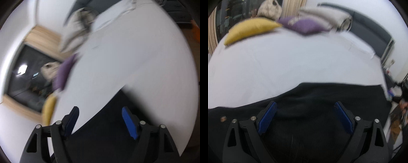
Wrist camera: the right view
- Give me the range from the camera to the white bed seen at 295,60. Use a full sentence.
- The white bed seen at 295,60 has a depth from the camera of 26.6 cm.
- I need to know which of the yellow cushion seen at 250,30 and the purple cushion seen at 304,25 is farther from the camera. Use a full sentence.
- Between the purple cushion seen at 304,25 and the yellow cushion seen at 250,30, the one that lies farther from the camera is the purple cushion.
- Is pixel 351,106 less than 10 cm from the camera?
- no
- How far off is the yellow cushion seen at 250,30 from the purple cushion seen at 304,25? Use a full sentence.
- The yellow cushion seen at 250,30 lies at a distance from the purple cushion seen at 304,25 of about 40.5 cm.
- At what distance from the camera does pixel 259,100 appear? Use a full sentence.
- Along the camera's viewing axis, pixel 259,100 is 14.6 cm out.
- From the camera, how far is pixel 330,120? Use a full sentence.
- From the viewpoint of this photo, pixel 330,120 is 14.6 cm away.
